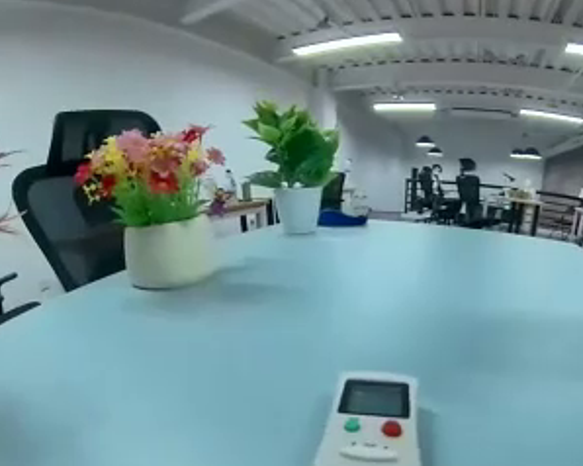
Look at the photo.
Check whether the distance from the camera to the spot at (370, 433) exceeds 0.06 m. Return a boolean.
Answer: true
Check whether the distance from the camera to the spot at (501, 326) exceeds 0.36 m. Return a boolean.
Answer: false
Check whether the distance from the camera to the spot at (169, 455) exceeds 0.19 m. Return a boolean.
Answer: false
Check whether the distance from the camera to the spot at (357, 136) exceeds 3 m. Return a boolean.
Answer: true
